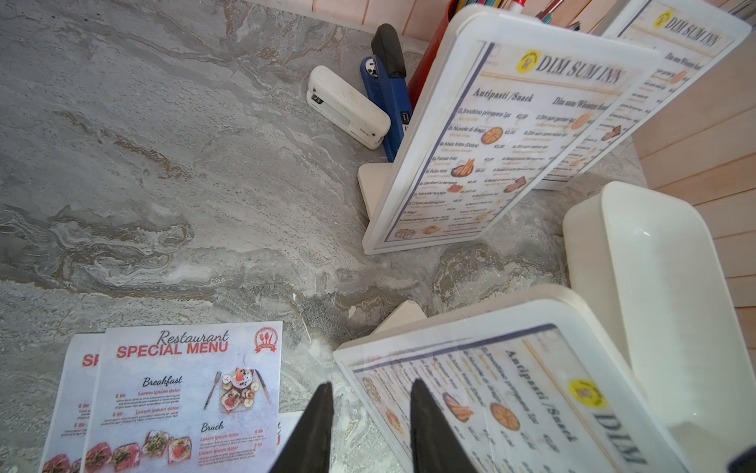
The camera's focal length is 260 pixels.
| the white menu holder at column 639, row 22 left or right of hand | right |
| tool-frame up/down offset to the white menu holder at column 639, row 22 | up by 5.6 in |
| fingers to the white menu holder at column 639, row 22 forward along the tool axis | 8.6 in |
